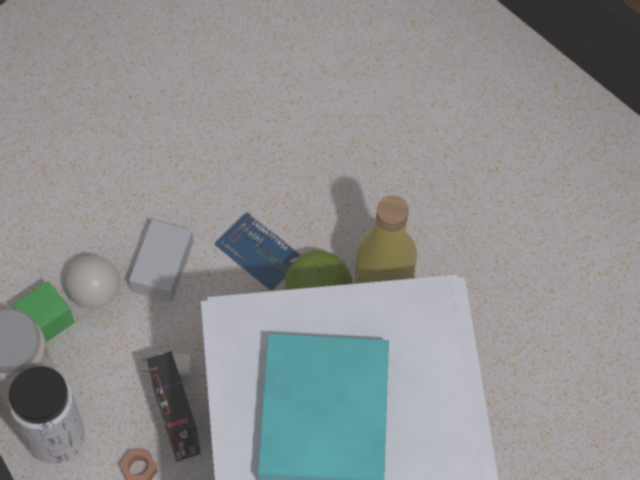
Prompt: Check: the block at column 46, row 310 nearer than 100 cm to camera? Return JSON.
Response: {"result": false}

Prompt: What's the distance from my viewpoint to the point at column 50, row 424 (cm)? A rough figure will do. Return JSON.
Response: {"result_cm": 145}

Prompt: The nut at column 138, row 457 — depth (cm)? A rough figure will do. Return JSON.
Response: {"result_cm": 154}

